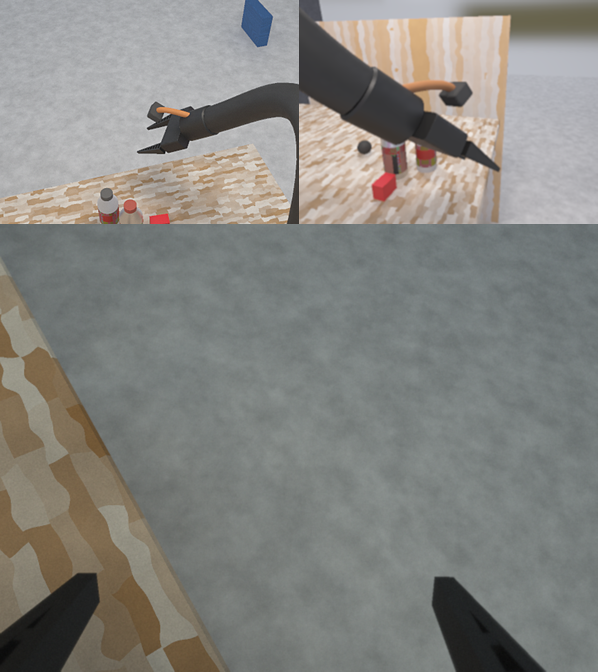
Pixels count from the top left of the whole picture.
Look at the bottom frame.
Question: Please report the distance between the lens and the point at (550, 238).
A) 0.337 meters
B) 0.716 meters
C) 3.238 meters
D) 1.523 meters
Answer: D)

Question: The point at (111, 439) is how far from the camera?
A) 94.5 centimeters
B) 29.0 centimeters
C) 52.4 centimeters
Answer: A)

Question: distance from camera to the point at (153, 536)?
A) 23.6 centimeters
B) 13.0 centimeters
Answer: A)

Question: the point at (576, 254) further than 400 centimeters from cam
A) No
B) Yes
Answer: A)

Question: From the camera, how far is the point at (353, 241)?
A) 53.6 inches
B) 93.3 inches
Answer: A)

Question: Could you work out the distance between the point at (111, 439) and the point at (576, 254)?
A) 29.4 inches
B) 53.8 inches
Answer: B)

